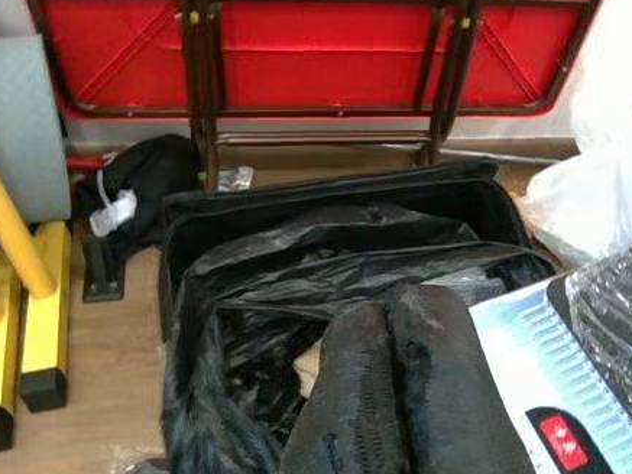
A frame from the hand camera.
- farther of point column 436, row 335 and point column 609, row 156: point column 609, row 156
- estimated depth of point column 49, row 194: 33.1 inches
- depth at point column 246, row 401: 29.3 inches
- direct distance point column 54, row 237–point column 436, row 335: 40.1 inches
